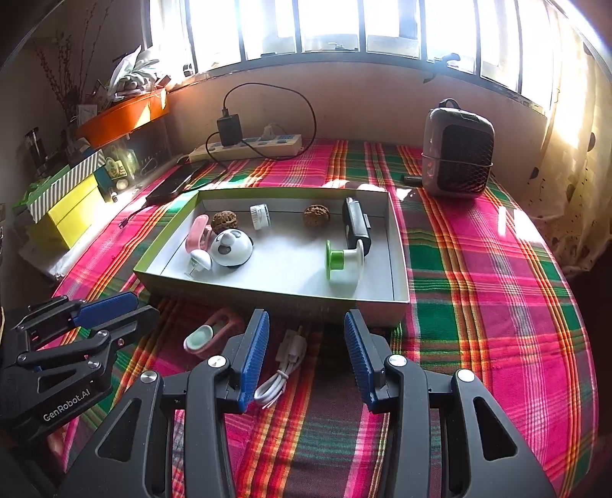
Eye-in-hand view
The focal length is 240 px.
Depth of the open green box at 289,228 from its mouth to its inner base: 3 cm
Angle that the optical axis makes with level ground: 43°
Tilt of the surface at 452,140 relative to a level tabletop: 81°
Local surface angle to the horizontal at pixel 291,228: 1°
